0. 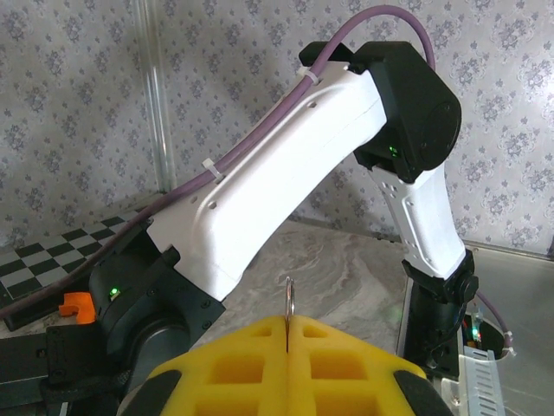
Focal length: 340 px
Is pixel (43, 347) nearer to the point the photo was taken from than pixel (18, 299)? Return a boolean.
True
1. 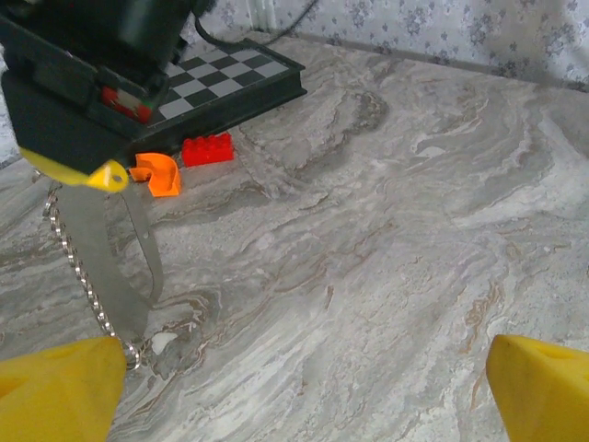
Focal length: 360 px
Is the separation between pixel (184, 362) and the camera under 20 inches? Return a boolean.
True
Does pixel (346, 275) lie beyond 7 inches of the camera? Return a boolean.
True
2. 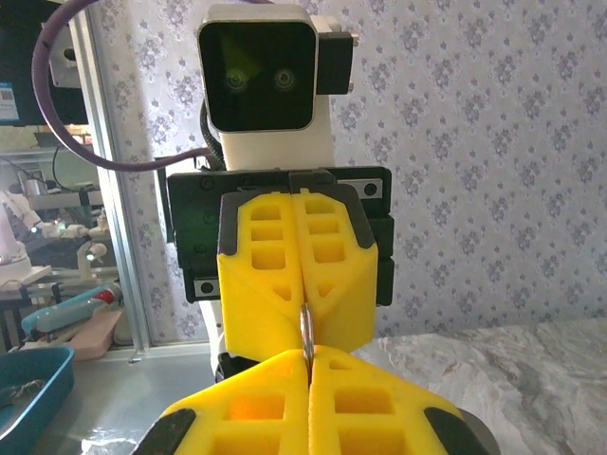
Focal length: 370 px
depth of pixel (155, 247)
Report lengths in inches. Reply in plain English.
The camera sees pixel (155, 247) at a depth of 28.3 inches.
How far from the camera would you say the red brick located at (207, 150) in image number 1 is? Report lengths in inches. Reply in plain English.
From where the picture was taken, the red brick located at (207, 150) in image number 1 is about 18.1 inches away.
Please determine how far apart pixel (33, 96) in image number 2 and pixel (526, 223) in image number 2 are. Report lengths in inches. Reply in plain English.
Straight-line distance, pixel (33, 96) in image number 2 to pixel (526, 223) in image number 2: 38.9 inches.
